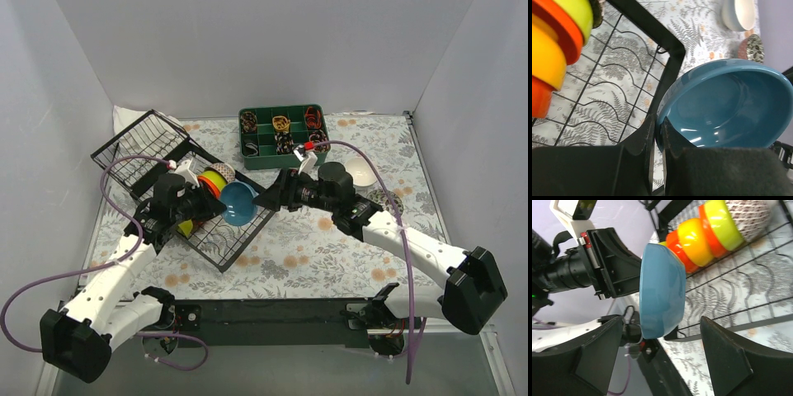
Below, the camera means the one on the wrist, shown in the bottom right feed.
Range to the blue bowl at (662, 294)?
The depth is 14.9cm.
